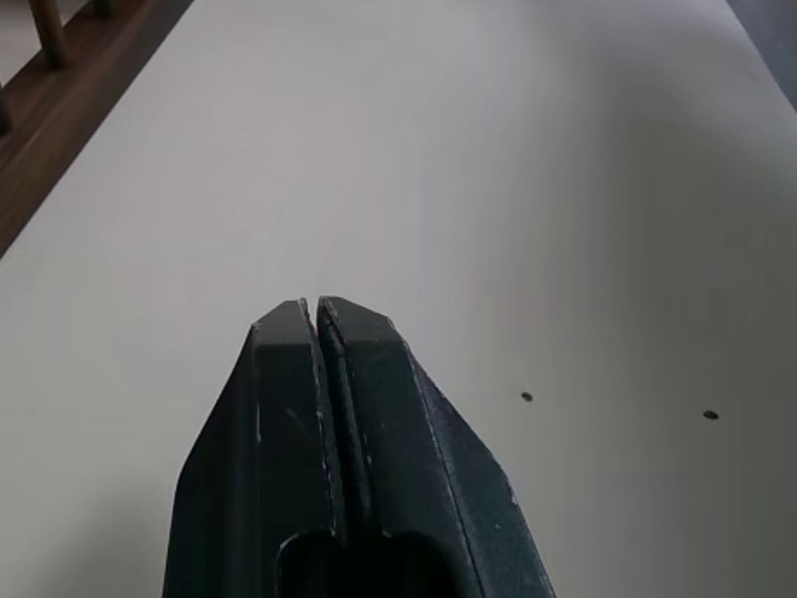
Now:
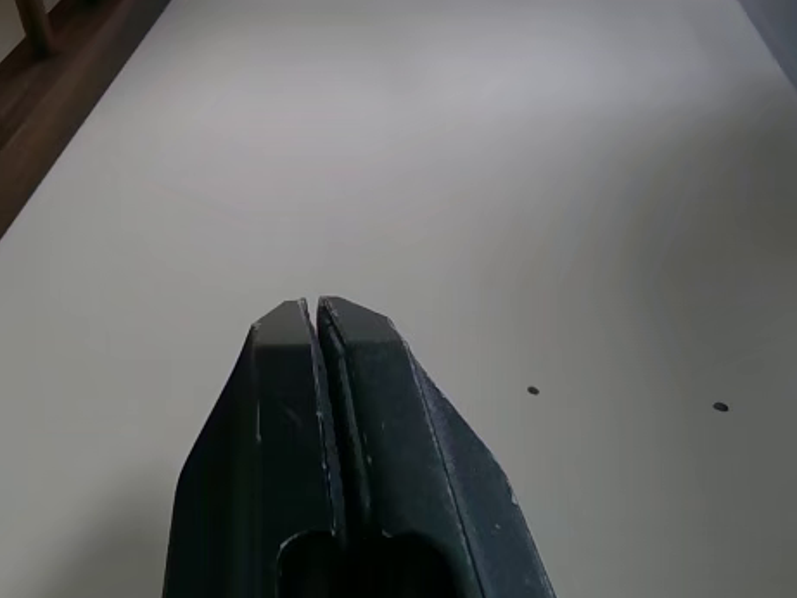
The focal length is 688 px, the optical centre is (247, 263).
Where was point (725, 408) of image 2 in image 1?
[714, 416]
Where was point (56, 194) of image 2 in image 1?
[68, 200]
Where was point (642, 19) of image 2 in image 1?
[646, 37]
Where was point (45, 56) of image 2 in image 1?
[60, 67]
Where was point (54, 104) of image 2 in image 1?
[68, 113]
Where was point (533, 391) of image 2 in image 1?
[526, 397]
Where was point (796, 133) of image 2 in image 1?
[796, 150]
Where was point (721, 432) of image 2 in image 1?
[714, 439]
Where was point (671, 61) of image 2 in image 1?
[674, 78]
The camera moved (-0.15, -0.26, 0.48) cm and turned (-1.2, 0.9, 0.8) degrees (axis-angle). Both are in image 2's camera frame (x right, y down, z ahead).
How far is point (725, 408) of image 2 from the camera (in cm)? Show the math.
Match in image 1: (714, 416)
Lens distortion: too large to triangulate
Depth: about 14.7 cm
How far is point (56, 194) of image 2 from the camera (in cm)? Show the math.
Match in image 1: (68, 200)
Lens distortion: small
Without the rotation = (68, 200) rotated by (1.2, -0.9, -0.8) degrees = (55, 188)
Parallax in y = 188 - 194 = -6 px, too small to triangulate
Depth: about 20.4 cm
